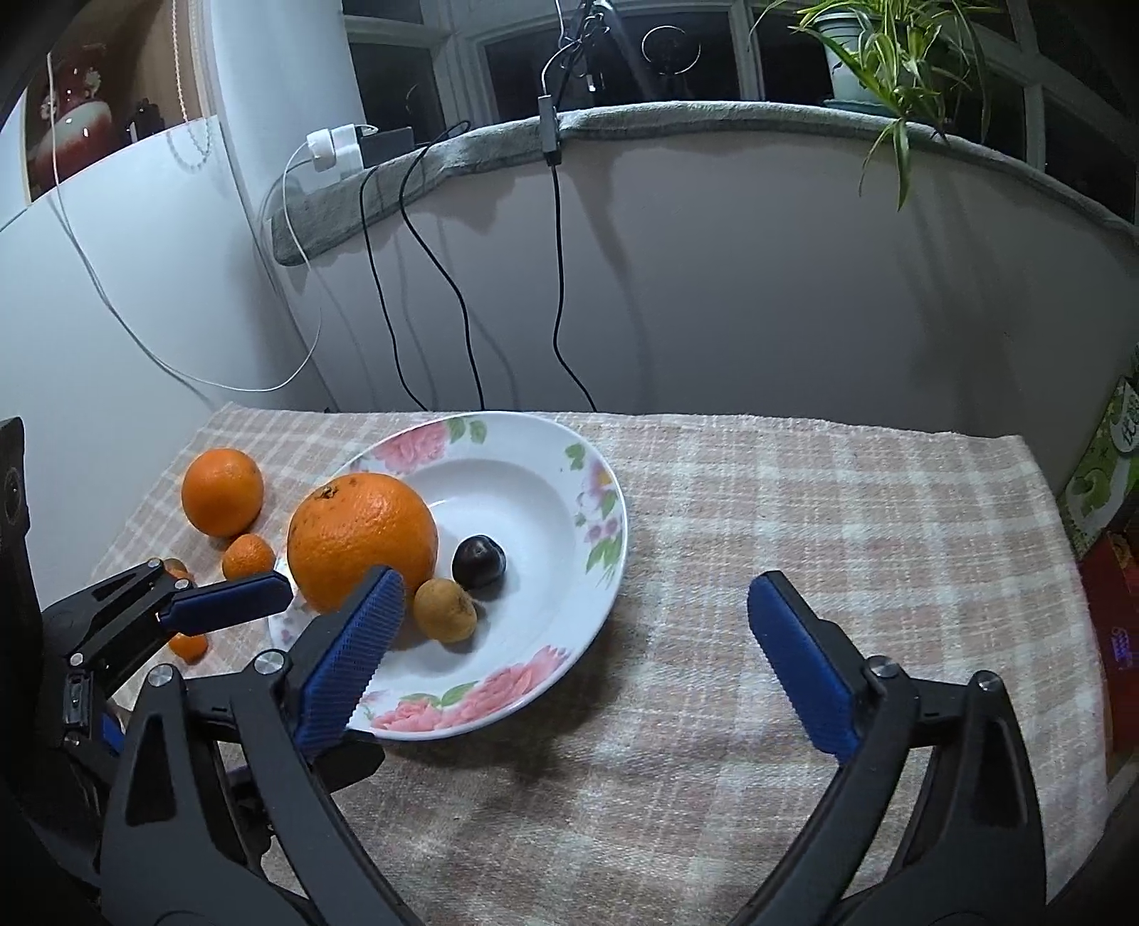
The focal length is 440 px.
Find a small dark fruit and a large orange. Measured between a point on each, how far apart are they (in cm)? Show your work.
Small dark fruit: at (480, 560), depth: about 18.3 cm
Large orange: at (357, 522), depth: about 15.8 cm
Offset in the image plane: about 5.0 cm
Depth offset = 18.3 - 15.8 = 2.5 cm
Distance = sqrt(offset in the image plane^2 + depth offset^2) = sqrt(5.0^2 + 2.5^2) = 5.6 cm
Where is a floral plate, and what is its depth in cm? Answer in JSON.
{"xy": [520, 480], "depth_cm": 22.6}
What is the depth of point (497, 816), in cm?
11.6
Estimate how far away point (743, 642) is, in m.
0.16
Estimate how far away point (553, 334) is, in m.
0.46
